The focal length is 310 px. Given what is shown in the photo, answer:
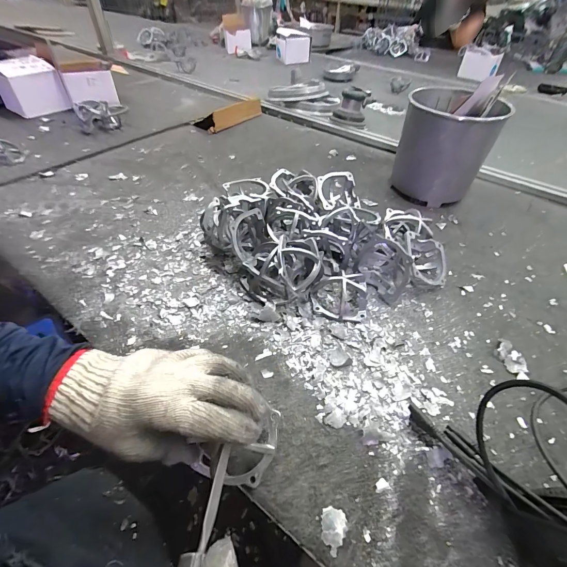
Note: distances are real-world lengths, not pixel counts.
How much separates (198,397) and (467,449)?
0.261 meters

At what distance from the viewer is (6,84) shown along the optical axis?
2.858 feet

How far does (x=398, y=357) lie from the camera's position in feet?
1.296

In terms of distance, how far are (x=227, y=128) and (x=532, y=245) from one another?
2.673ft

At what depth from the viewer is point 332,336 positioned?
413 millimetres

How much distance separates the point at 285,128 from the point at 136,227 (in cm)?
61.2

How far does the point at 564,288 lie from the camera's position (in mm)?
501

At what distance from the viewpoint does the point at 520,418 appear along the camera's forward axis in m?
0.346

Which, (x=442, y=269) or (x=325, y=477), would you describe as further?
(x=442, y=269)

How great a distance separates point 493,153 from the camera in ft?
2.796

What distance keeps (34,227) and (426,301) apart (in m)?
0.675

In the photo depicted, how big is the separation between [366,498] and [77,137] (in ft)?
3.348

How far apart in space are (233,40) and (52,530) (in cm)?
218.0

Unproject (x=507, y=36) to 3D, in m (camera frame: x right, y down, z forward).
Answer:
(1.433, -1.575, 1.979)

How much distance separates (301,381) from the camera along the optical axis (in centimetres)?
36.7

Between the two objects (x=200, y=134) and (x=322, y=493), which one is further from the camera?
(x=200, y=134)

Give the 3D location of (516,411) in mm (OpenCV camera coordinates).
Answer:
(265, 145, 352)

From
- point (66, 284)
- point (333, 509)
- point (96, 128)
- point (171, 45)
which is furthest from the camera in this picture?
point (171, 45)

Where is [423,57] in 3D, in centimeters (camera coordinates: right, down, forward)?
(80.1, -129.8, 177.6)

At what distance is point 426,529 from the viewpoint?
0.272m

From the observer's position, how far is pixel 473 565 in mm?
256

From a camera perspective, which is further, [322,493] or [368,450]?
[368,450]

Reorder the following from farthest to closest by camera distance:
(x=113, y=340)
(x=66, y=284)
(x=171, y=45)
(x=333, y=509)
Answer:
(x=171, y=45) > (x=66, y=284) > (x=113, y=340) > (x=333, y=509)
